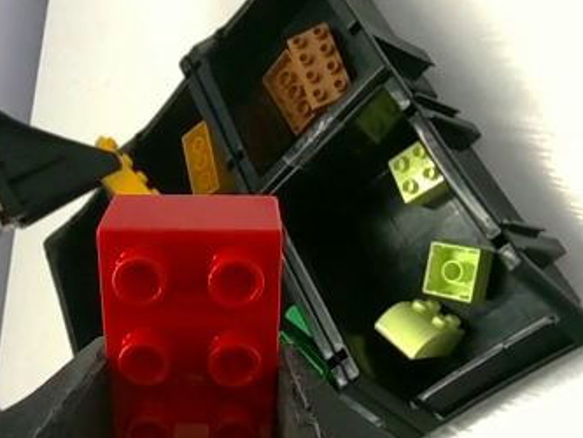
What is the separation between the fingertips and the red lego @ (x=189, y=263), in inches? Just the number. 1.2
